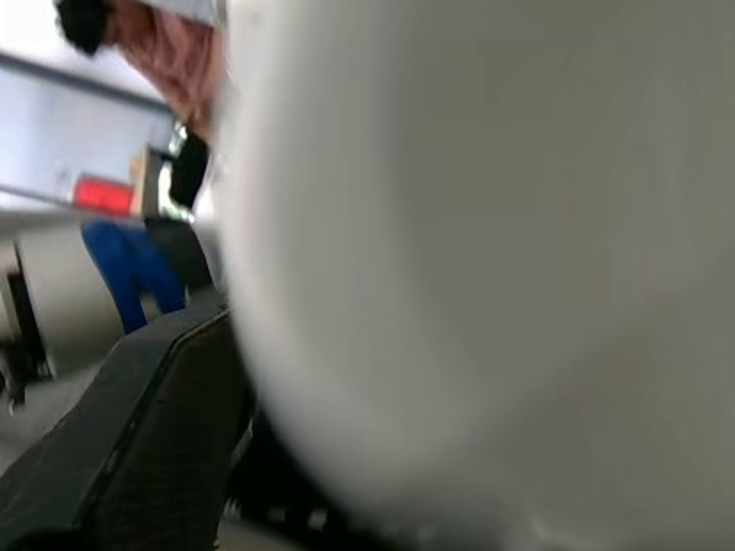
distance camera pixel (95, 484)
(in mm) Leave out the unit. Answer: 65
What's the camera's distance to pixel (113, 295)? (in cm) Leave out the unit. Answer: 32.1
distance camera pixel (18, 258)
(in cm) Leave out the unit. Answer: 31.7
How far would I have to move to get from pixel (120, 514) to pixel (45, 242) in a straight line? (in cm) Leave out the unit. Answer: 28.3
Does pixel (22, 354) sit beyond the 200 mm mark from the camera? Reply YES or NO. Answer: YES
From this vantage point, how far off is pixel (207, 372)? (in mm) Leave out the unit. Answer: 85
